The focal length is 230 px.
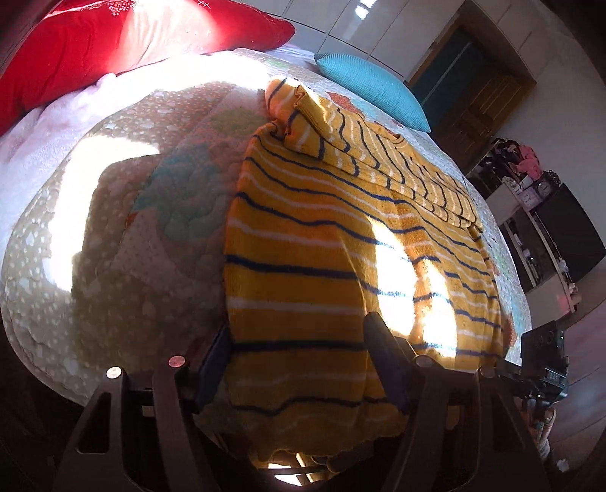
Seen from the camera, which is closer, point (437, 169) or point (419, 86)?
point (437, 169)

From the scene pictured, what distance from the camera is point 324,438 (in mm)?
115

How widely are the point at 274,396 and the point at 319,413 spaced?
3.4 centimetres

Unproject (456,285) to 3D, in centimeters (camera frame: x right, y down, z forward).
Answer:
(16.2, 3.3, 20.1)

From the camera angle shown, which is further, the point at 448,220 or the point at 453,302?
the point at 448,220

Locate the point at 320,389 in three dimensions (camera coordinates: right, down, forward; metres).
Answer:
(0.012, 0.079, 0.117)

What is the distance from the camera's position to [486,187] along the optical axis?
1.702m

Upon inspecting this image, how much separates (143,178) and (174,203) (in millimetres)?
33

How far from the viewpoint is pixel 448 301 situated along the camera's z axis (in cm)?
16.8

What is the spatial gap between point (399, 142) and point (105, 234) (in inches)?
18.58

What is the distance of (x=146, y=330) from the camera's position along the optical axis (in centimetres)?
9.4

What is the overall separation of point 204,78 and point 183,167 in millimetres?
242

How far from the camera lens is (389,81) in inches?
21.30

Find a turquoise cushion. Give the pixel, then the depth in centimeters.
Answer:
[375, 91], 55.2 centimeters

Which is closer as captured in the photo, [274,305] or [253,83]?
[274,305]

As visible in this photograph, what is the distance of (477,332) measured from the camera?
18.8 centimetres

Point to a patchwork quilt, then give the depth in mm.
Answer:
[152,227], 109 mm

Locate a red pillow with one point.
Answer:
(114, 42)

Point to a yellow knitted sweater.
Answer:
(322,265)

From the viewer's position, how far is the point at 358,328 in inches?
5.09

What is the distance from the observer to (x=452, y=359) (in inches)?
5.94
